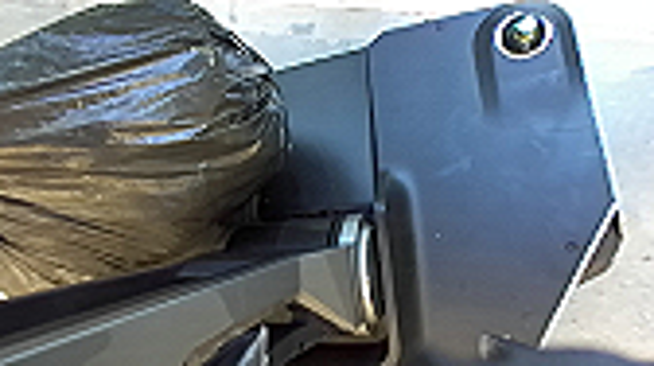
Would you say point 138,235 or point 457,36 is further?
point 457,36

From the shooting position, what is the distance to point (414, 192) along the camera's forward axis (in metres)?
0.414

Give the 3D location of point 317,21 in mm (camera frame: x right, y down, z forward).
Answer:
(-19, -357, 777)

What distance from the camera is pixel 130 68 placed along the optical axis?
0.888 ft

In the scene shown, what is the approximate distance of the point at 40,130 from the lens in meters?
0.251

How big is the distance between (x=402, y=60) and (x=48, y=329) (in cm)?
43.8

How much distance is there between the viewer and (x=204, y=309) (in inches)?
6.90

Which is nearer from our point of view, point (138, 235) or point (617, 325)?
point (138, 235)

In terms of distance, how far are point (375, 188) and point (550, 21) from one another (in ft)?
0.876

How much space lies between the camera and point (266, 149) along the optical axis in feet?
1.112

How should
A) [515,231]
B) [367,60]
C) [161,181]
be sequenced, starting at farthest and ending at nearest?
1. [367,60]
2. [515,231]
3. [161,181]

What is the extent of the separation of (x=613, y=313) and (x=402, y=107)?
498mm

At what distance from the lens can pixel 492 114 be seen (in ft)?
1.313

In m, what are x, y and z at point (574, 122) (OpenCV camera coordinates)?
(0.260, -0.063, 0.368)

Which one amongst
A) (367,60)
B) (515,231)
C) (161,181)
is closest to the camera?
(161,181)

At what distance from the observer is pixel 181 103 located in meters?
0.283

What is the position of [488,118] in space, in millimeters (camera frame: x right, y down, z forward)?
(185, -73, 401)

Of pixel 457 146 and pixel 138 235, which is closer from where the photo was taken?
pixel 138 235

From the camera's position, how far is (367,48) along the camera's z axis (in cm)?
48.7

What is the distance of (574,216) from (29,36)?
1.699ft

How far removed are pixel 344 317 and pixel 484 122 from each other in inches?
10.43

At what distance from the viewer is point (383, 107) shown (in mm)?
457

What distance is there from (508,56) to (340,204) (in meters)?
0.268
